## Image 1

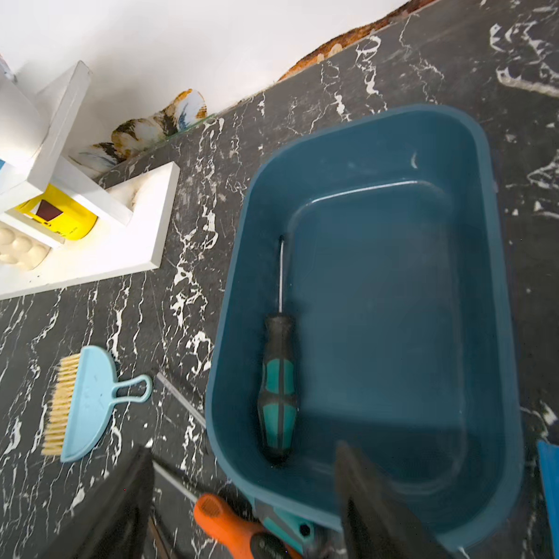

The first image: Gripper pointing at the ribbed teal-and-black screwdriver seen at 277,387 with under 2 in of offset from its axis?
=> No.
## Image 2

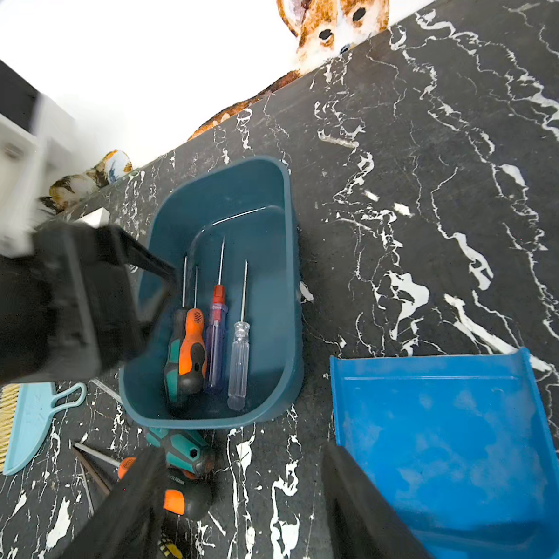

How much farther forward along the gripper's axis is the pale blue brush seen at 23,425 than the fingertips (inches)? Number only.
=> 8.7
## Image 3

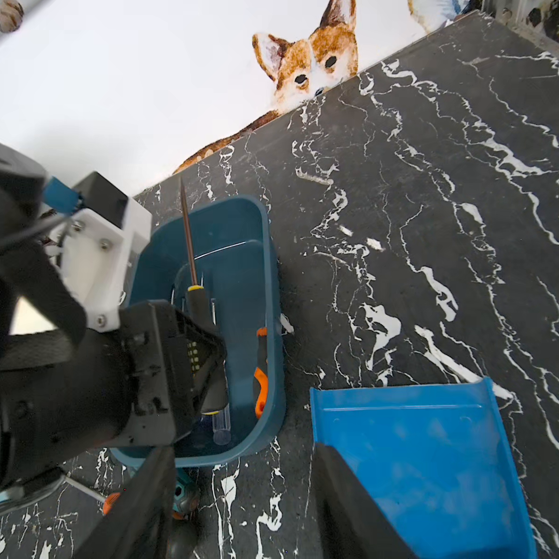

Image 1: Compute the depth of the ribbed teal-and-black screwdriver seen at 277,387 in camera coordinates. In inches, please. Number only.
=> 8.9
